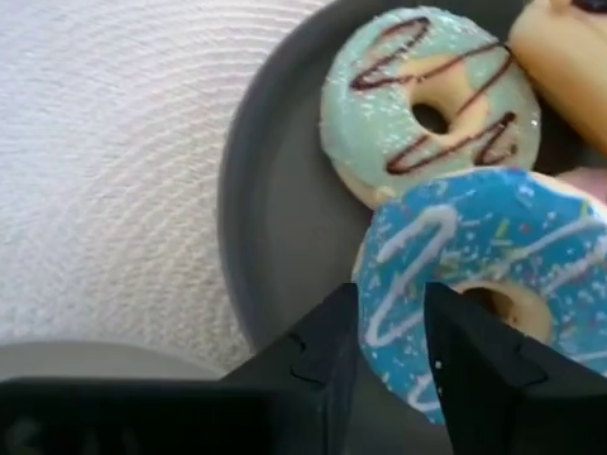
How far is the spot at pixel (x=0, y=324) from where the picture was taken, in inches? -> 5.7 inches
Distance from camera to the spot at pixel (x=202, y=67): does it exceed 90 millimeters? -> yes
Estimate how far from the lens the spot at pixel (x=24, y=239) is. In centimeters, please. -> 15.0 centimeters
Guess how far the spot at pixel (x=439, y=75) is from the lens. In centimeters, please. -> 14.2 centimeters
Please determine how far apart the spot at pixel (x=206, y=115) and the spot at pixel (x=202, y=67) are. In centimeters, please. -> 2.1 centimeters
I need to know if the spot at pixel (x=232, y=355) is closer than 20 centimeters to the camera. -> yes
